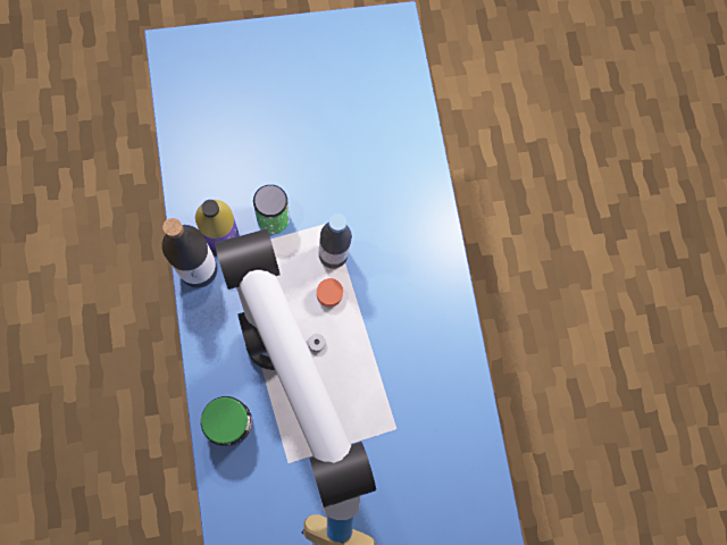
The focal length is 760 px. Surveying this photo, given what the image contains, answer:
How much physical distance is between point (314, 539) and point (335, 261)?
514 millimetres

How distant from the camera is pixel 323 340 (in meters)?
1.483

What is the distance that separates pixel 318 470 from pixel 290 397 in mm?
118

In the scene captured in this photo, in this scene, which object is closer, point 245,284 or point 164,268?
point 245,284

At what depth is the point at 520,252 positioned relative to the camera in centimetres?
255.6

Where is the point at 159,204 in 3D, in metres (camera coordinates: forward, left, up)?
(2.501, 0.671, 0.223)

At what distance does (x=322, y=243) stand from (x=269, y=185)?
0.506ft

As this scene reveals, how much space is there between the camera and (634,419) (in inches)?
96.71

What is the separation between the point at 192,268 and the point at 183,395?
1.118 meters

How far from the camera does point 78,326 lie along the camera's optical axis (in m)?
2.394

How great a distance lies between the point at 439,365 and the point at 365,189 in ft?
1.289

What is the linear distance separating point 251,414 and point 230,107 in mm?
641

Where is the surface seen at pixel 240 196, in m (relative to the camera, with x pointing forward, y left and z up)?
(1.556, 0.252, 0.155)

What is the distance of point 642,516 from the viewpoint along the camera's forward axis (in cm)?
238.9

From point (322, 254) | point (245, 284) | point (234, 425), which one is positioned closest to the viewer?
point (245, 284)

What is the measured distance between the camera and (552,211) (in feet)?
8.520

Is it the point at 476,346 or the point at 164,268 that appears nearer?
the point at 476,346

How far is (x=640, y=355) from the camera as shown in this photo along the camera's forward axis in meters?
2.505

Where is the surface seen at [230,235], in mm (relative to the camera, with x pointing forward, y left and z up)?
(1437, 252, 70)

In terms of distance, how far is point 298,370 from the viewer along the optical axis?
1164mm

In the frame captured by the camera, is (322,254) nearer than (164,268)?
Yes

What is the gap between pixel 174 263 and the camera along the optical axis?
1.325 meters

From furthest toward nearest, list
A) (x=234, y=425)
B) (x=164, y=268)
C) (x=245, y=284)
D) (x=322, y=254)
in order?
(x=164, y=268)
(x=322, y=254)
(x=234, y=425)
(x=245, y=284)
